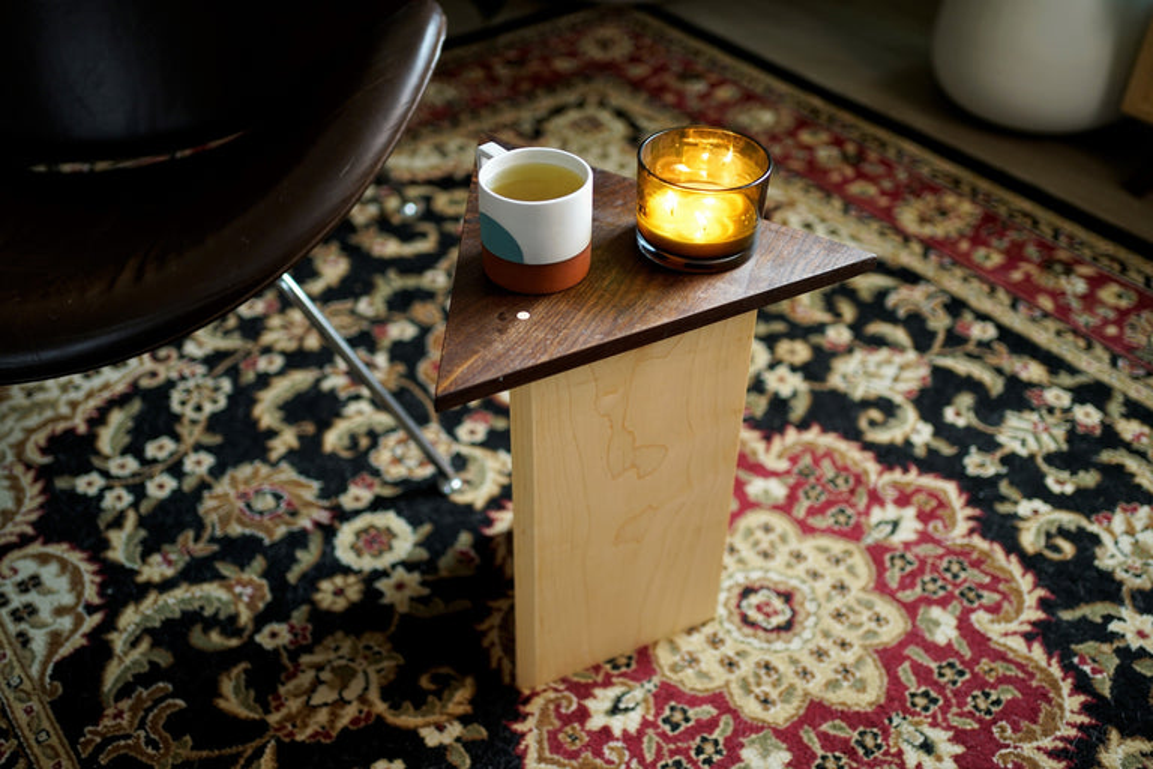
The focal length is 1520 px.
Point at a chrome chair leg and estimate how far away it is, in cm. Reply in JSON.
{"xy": [368, 379], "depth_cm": 137.9}
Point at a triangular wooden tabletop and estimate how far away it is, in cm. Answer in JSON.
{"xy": [611, 299], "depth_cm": 108.2}
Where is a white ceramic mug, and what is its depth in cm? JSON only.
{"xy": [535, 217], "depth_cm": 103.5}
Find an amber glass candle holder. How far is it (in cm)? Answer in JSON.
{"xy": [700, 197], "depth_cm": 108.5}
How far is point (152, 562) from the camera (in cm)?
140.3
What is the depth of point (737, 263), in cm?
110.5
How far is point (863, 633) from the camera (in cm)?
134.5
